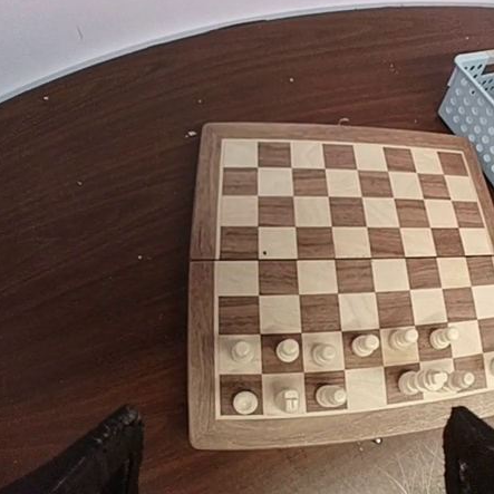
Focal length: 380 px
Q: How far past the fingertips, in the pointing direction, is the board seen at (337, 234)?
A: Roughly 222 mm.
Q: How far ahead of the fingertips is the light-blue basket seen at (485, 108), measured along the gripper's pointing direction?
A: Approx. 305 mm.
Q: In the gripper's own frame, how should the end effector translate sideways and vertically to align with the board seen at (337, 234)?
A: Move 35 mm right and 39 mm down.
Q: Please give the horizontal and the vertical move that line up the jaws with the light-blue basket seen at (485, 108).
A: Move 198 mm right and 69 mm up.
